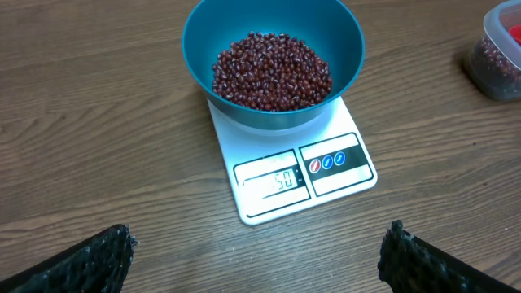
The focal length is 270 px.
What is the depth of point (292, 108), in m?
0.266
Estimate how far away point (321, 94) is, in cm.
27.7
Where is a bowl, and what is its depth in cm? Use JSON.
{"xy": [273, 37], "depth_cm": 31.4}
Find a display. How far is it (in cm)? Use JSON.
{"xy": [277, 181], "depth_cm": 27.3}
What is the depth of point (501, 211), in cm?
28.5
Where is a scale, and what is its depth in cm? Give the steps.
Location: (342, 174)
Endpoints: (226, 165), (355, 127)
Size in pixels = √((355 - 226)² + (165 - 127)²) = 134 px
Actual size ≈ 15.1 cm
Depth = focal length × actual size / size in pixels = 270 × 15.1 / 134 = 30.4 cm
